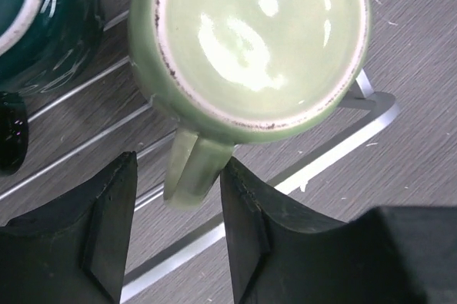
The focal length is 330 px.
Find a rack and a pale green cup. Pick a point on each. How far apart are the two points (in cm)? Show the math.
Rack: pixel (376, 102), depth ≈ 17.0 cm
Pale green cup: pixel (249, 15), depth ≈ 10.3 cm
Gap across the image ≈ 8.3 cm
Depth gap = 17.0 - 10.3 = 6.7 cm
Total distance = √(gap across the image² + depth gap²) = √(8.3² + 6.7²) = 10.7 cm
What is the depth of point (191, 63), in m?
0.102
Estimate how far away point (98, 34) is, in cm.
17.7
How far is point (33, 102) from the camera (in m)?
0.223
